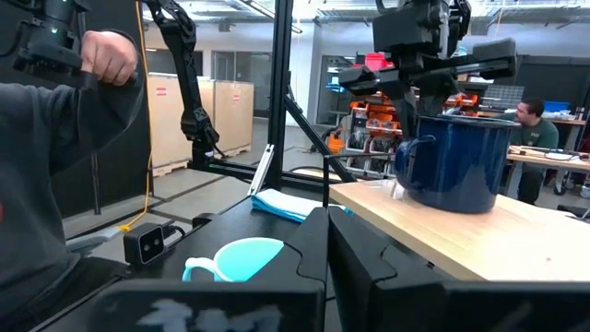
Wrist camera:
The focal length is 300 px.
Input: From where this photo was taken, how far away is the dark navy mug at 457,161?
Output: about 28.6 cm
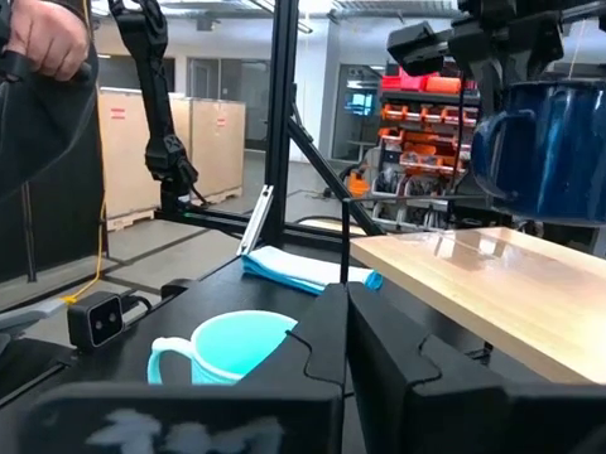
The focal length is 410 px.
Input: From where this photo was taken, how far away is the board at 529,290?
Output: about 26.8 cm
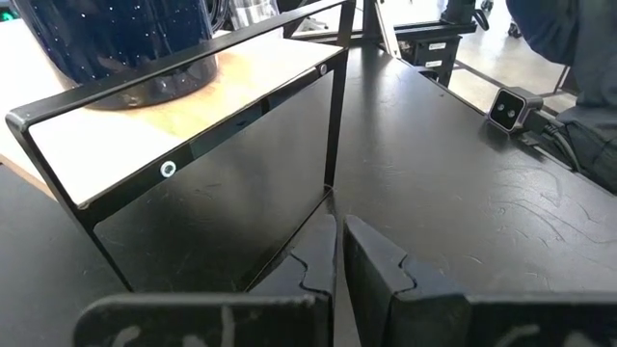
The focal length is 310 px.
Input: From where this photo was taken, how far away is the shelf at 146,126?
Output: about 15.4 cm
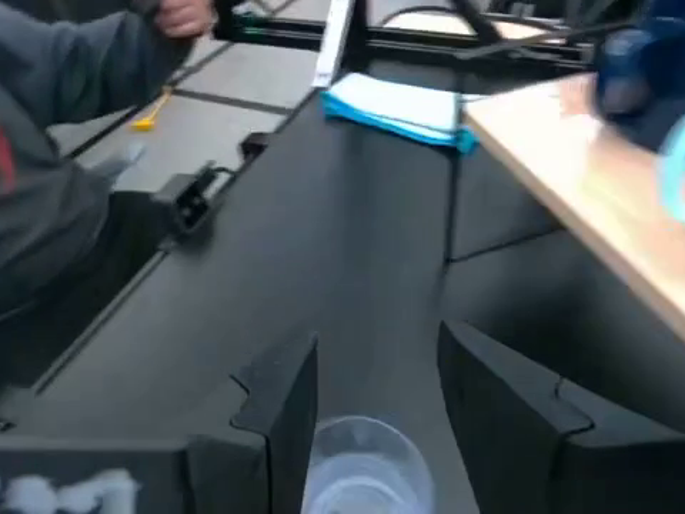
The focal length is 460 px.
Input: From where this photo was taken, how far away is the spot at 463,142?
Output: about 52.1 cm
